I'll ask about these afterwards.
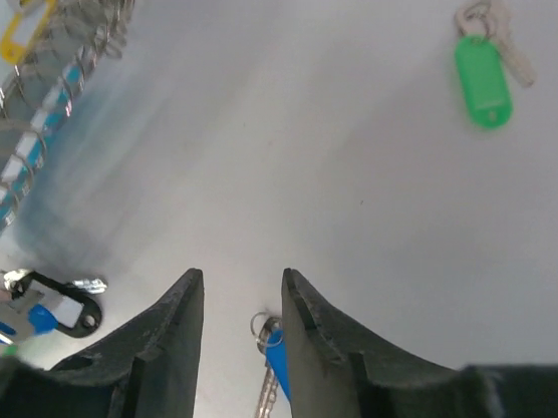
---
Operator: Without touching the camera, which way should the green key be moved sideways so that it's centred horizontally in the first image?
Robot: Left
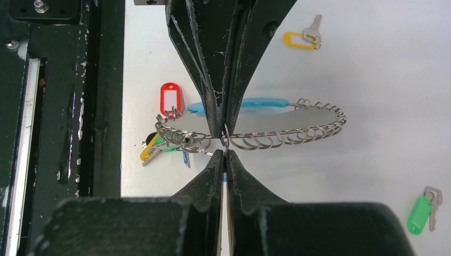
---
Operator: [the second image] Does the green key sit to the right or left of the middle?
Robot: Right
